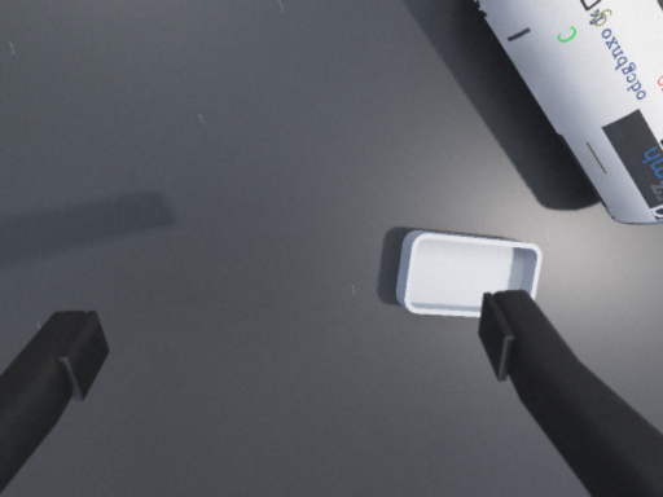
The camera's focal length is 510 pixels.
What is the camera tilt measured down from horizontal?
74°
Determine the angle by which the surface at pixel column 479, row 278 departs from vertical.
90°
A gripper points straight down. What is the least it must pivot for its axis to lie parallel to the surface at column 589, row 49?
52°
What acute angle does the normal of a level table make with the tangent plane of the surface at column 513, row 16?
15°
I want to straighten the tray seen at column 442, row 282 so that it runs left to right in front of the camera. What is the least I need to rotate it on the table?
7°
